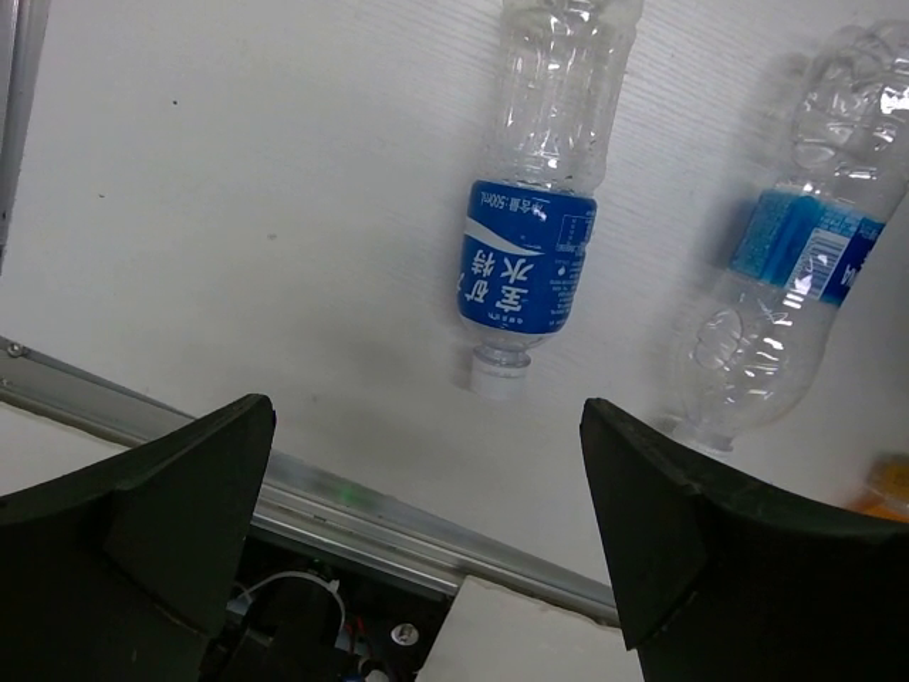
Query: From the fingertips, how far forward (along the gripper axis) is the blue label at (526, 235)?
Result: 12.4 centimetres.
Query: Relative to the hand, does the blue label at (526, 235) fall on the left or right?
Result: Right.
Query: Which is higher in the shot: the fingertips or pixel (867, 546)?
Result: The fingertips.
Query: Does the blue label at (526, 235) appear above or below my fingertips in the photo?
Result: Above.
